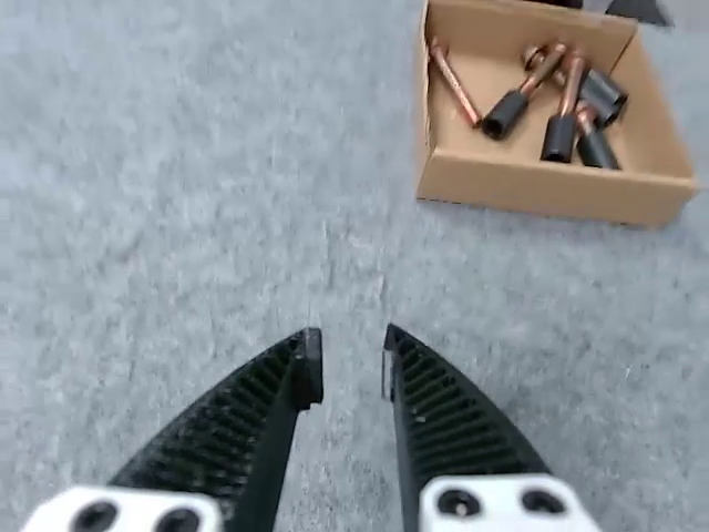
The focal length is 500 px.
viewer distance to the surface at (534,39) - 35.2 centimetres
the surface at (227,123) depth from viewpoint - 32.1 centimetres
the surface at (370,243) range from camera - 27.5 centimetres
proximity winner the surface at (360,476) vs the surface at (280,194) - the surface at (360,476)
